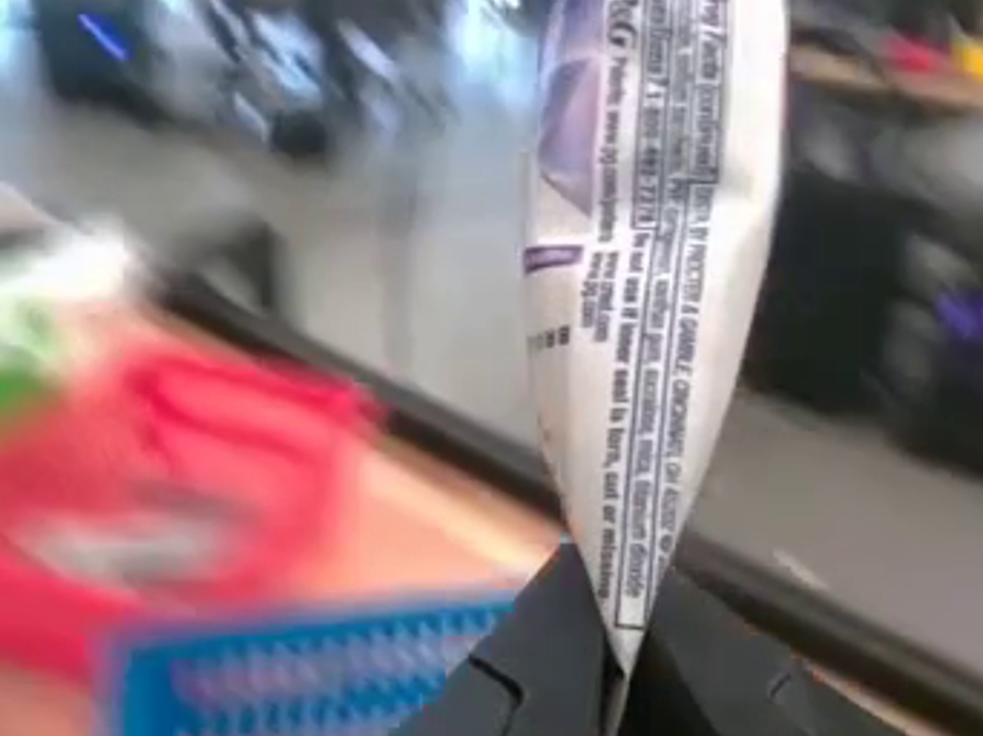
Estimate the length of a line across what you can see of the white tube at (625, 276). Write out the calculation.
Real size ≈ 2.4 cm
Endpoints: (523, 265), (757, 292)
Apparent size = √((757 − 523)² + (292 − 265)²) = 236 px
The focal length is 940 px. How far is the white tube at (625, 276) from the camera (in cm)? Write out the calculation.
Distance = focal length × real size ÷ apparent size = 940 × 2.4 ÷ 236 = 9.6 cm
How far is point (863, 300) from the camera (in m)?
2.380
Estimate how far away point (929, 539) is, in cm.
201.9
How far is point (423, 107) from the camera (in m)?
4.164
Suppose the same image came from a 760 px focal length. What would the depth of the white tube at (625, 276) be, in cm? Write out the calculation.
Distance = focal length × real size ÷ apparent size = 760 × 2.4 ÷ 236 = 7.7 cm
